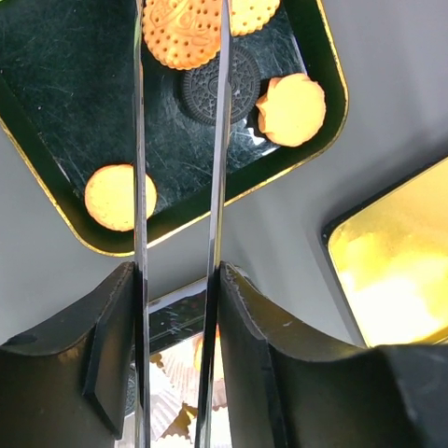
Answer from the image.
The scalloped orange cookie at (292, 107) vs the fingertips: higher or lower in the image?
Higher
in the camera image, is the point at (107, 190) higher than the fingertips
Yes
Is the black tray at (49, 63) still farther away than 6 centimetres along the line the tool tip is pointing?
Yes
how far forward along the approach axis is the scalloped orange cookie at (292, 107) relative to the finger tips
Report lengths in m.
0.110
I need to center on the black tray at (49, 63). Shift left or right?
left
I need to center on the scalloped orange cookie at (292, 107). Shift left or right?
right
